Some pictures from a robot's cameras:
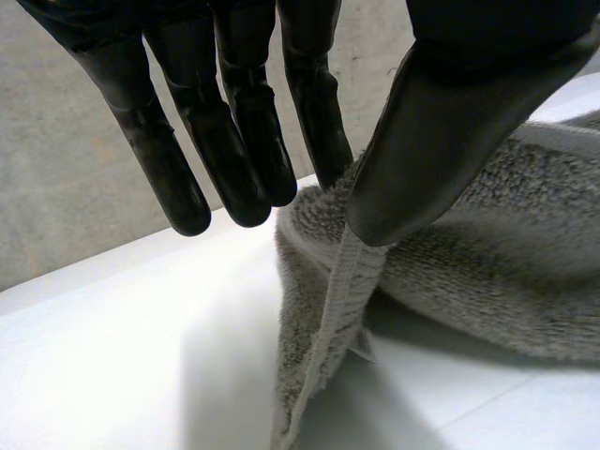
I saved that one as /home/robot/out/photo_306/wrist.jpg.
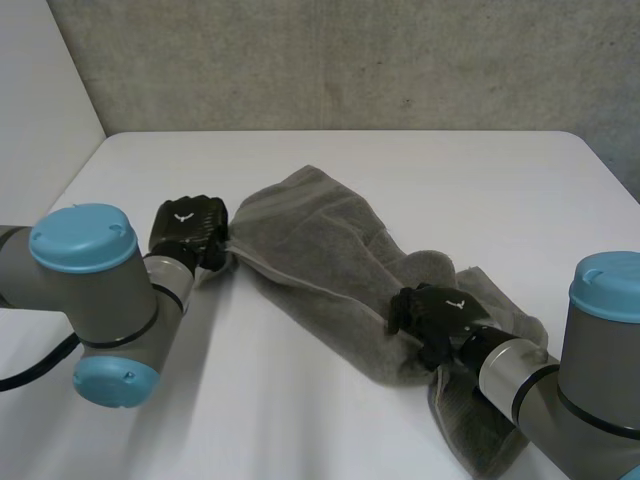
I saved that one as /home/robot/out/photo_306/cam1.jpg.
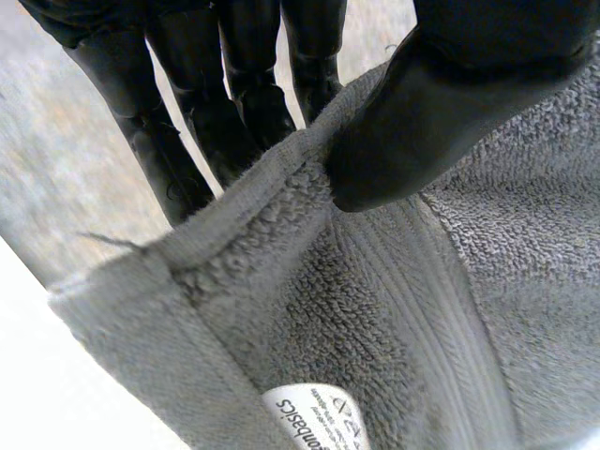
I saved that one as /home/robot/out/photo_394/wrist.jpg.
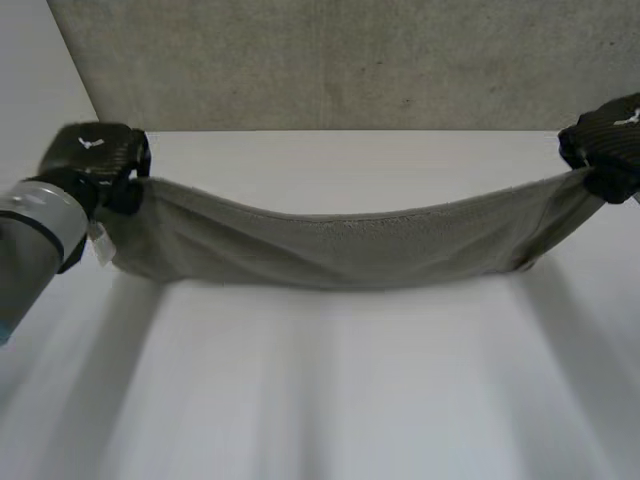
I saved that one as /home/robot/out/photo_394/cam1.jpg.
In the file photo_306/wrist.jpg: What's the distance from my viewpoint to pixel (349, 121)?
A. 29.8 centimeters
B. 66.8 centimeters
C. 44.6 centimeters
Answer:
B.
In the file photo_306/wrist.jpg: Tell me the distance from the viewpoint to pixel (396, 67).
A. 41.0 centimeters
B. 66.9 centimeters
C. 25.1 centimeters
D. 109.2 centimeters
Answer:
B.
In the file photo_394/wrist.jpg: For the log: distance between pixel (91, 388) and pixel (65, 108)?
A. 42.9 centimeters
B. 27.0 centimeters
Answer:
A.
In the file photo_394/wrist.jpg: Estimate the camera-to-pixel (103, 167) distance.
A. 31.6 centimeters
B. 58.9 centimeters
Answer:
B.
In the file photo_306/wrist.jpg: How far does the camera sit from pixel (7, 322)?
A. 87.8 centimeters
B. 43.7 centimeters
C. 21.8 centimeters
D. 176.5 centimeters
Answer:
B.
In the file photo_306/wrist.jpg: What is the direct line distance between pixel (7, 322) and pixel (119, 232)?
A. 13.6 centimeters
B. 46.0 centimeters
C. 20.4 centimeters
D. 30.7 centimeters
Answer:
C.
